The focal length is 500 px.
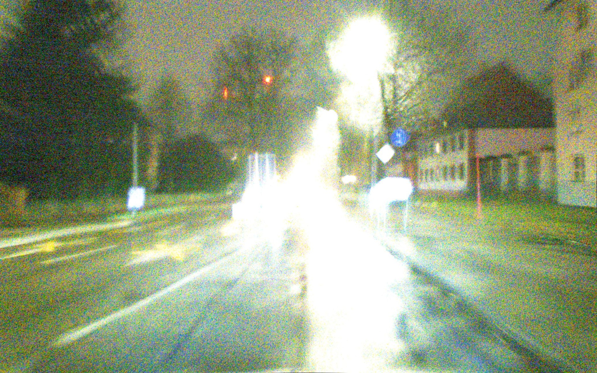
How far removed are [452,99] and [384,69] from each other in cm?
342

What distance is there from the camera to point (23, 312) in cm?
614

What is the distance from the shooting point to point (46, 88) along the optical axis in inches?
1154

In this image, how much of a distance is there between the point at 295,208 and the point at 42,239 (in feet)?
42.2

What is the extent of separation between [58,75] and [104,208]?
842cm

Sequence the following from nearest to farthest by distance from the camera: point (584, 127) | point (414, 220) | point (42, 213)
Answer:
point (414, 220), point (42, 213), point (584, 127)

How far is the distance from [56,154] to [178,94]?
28640 mm

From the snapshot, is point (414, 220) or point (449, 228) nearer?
point (449, 228)

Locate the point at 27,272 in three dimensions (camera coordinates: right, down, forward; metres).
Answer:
(-4.86, 1.49, 8.83)

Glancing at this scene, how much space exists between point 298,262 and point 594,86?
24.2 metres

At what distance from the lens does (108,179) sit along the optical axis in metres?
30.2

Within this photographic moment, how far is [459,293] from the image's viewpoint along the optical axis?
7.80 meters

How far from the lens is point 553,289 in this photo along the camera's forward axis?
24.7 feet

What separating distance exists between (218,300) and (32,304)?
2.40m

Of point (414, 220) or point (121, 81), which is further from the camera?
point (121, 81)

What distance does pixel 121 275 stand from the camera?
859 centimetres

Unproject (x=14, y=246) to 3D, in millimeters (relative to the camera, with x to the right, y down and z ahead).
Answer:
(-7396, 1537, 12845)

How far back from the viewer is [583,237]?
1325 cm

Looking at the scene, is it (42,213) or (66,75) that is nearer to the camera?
(42,213)

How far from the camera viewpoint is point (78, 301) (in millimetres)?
6686

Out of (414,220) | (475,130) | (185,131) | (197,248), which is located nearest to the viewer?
(197,248)

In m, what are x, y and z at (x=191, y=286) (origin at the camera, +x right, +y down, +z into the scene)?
(-1.77, 1.56, 7.93)

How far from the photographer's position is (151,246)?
493 inches
